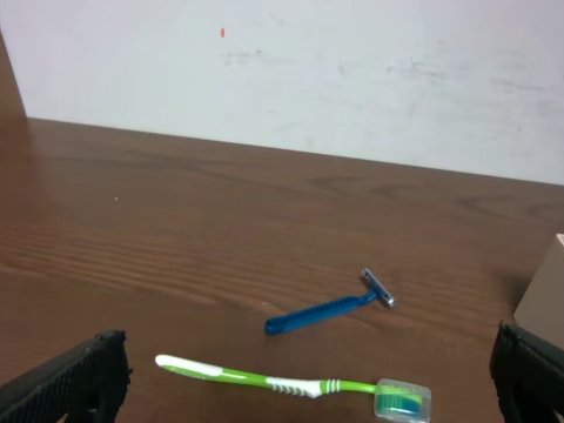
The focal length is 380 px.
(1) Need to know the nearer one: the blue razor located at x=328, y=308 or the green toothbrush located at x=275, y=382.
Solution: green toothbrush
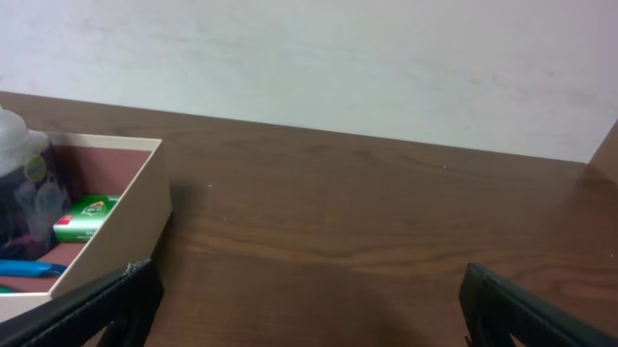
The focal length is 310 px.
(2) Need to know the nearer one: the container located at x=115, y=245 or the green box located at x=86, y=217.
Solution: container
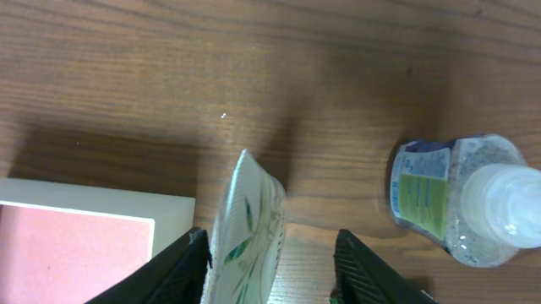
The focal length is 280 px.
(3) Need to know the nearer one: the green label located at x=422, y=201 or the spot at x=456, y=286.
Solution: green label located at x=422, y=201
